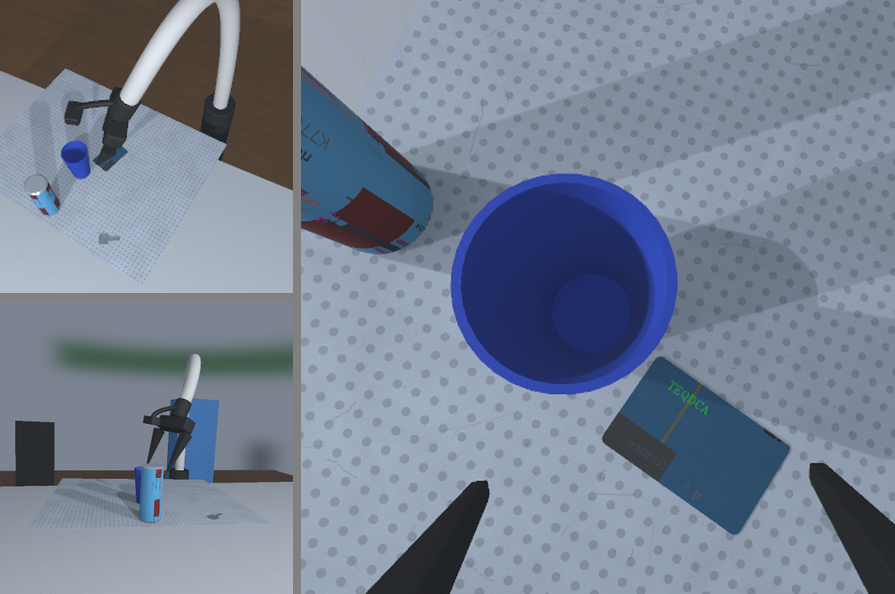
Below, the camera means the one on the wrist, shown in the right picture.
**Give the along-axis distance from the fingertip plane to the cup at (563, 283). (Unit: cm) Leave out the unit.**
10.9

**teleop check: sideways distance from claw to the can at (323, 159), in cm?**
11.2 left

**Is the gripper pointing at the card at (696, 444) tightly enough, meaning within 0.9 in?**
No.

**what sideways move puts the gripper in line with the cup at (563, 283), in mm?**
42 left

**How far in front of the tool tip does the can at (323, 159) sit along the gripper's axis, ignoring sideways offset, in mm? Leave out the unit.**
52

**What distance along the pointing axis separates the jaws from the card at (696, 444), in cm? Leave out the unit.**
8.2

